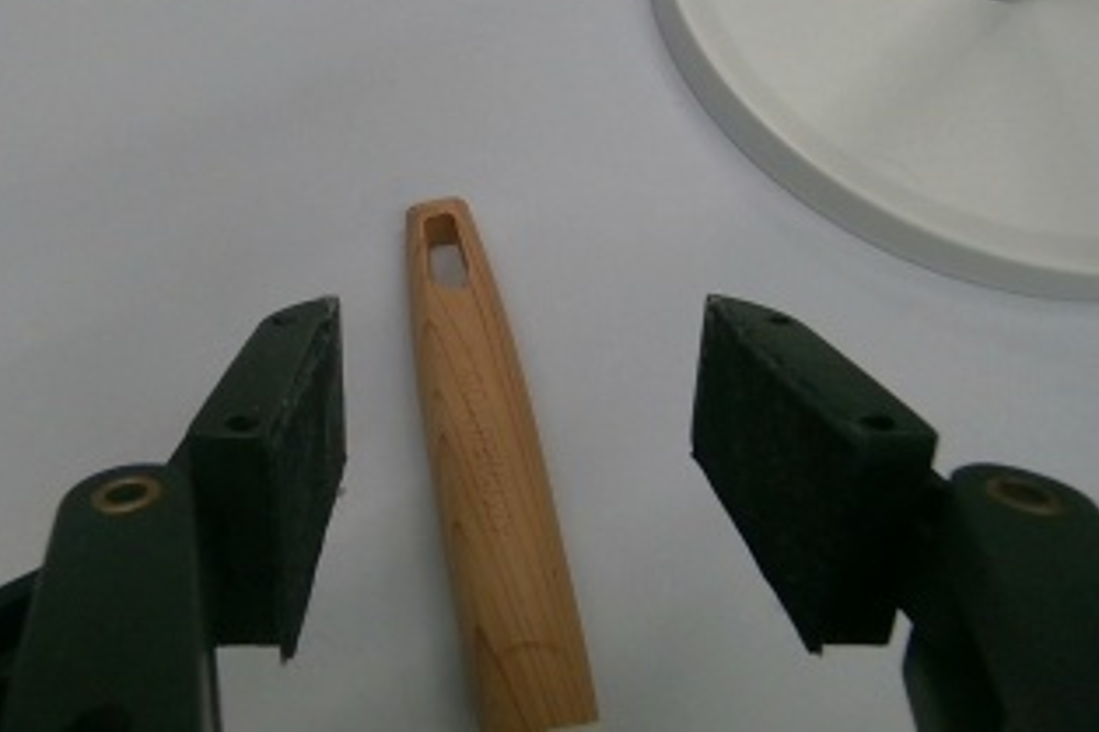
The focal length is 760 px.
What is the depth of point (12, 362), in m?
0.176
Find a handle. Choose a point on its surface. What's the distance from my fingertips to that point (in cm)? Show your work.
Where the fingertips would meet: pixel (506, 362), depth ≈ 11.4 cm
Handle: pixel (484, 471), depth ≈ 14.8 cm
Ahead = object depth - fingertip depth = 14.8 - 11.4 = 3.4 cm
Right of the fingertips ≈ -0.1 cm
Down from the fingertips ≈ 2.3 cm
Distance = √(ahead² + right² + down²) = √(3.4² + (-0.1)² + 2.3²) = 4.1 cm
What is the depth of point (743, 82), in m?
0.209
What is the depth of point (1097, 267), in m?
0.191
